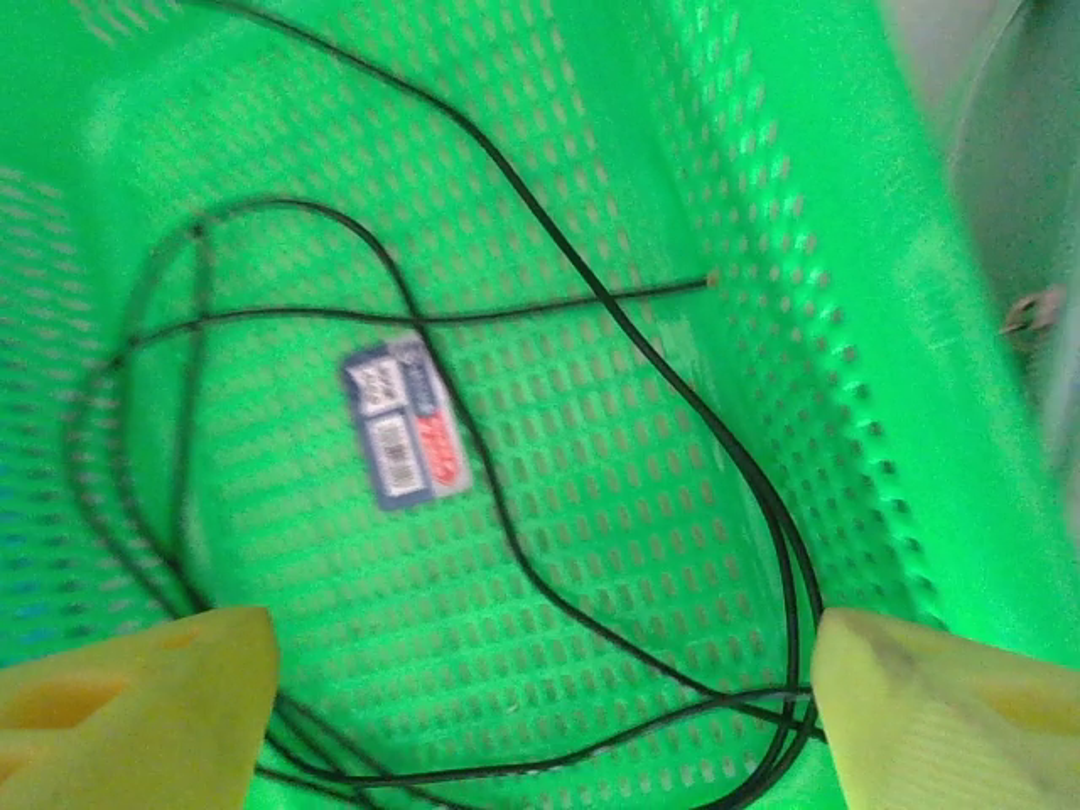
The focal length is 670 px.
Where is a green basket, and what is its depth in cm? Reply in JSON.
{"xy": [736, 142], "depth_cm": 13.9}
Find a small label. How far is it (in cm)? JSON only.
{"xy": [399, 400], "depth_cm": 22.0}
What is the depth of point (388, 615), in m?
0.224
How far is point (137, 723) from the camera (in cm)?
6.4
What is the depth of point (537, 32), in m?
0.208
